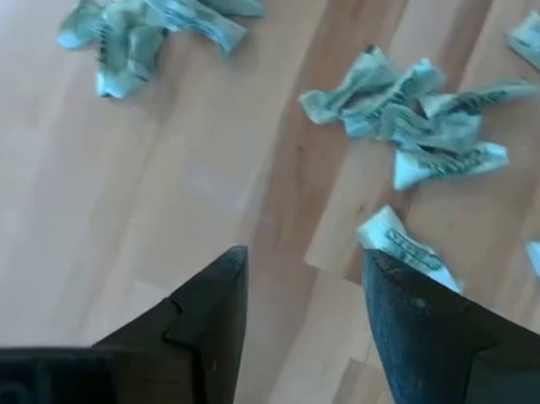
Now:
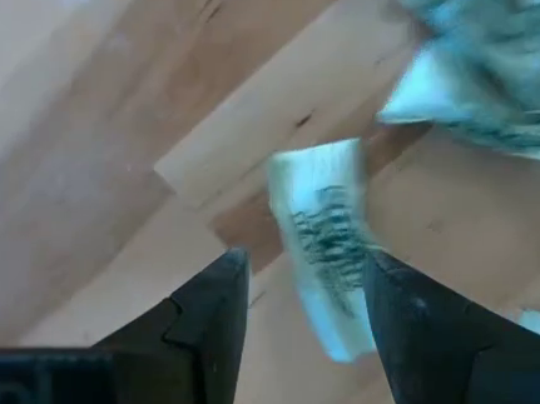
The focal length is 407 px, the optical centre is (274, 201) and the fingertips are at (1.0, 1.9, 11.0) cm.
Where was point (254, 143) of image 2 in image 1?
[345, 228]
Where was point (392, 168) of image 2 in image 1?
[413, 209]
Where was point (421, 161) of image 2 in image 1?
[426, 200]
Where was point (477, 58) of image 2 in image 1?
[423, 143]
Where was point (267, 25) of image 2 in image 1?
[323, 176]
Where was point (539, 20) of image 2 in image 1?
[439, 117]
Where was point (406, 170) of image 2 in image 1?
[421, 207]
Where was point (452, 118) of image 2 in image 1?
[427, 174]
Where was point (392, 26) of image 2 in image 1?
[378, 149]
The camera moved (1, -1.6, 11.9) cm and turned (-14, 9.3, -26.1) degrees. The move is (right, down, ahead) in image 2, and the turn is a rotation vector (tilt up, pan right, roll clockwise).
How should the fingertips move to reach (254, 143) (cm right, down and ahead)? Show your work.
Same point in image 1: (345, 228)
Lens distortion: small, but the shift is too small to rely on once the turn is undone
Estimated depth ≈ 11.6 cm
Right of the camera = (x − centre x) × depth / focal length = (254 − 274) × 11.6 / 407 = -0.6 cm
Down from the camera = (y − centre y) × depth / focal length = (143 − 201) × 11.6 / 407 = -1.7 cm
Offset = (right, down, depth) − fingertips = (-0.6, -1.7, 11.6) − (1.0, 1.9, 11.0) = (-1.6, -3.6, 0.6) cm
Between the fingers? no
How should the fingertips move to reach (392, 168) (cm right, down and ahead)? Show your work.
Same point in image 1: (413, 209)
Lens distortion: too large to triangulate
Estimated depth ≈ 11.8 cm
Right of the camera = (x − centre x) × depth / focal length = (392 − 274) × 11.8 / 407 = 3.4 cm
Down from the camera = (y − centre y) × depth / focal length = (168 − 201) × 11.8 / 407 = -1.0 cm
Offset = (right, down, depth) − fingertips = (3.4, -1.0, 11.8) − (1.0, 1.9, 11.0) = (2.4, -2.9, 0.8) cm
Between the fingers? no
